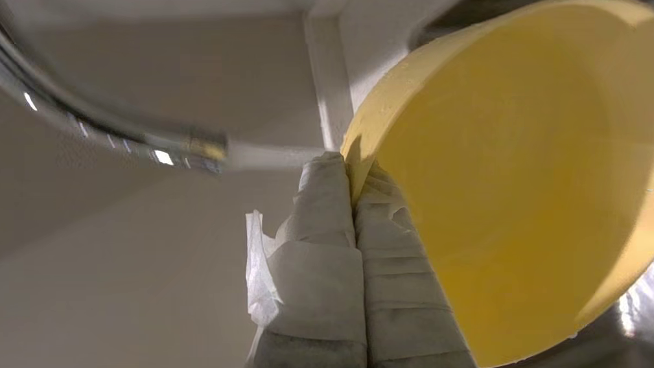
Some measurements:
What is the distance between the spot at pixel <142, 105> and the spot at pixel <261, 144>, measured point to point (mm)?
Answer: Around 172 mm, point to point.
what is distance of the spot at pixel <548, 361> to the camera
Use mm.
Answer: Around 477 mm.
What depth would a depth sensor at the camera report for the spot at pixel <142, 105> (mm)?
Answer: It's 550 mm away.
In this picture, how far from the camera is the spot at pixel <325, 130> (mm)?
Answer: Its depth is about 659 mm.
300 mm: is the spot at pixel <245, 326> farther than that from the camera? (Y/N)
Answer: Y
Can you tell how far the spot at pixel <261, 144> is from the camera (mm)?
Answer: 624 mm from the camera.
I need the actual distance from the spot at pixel <548, 361> to the spot at pixel <245, 326>, not the on-screen one. Use mm.
Answer: About 376 mm apart.
